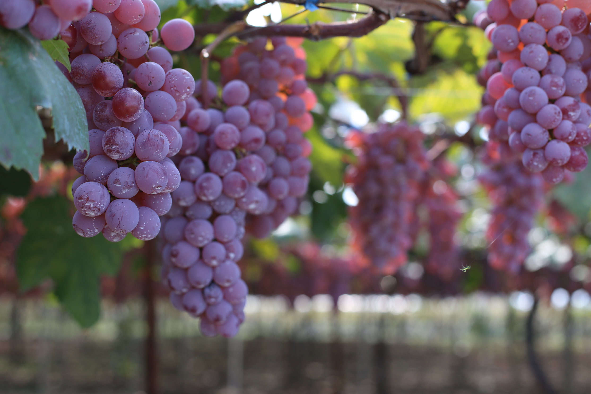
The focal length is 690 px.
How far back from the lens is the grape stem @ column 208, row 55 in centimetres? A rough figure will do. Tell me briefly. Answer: Roughly 51cm from the viewpoint.
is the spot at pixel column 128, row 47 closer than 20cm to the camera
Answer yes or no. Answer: no
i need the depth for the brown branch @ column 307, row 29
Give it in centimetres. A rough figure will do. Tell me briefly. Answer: Around 52cm.
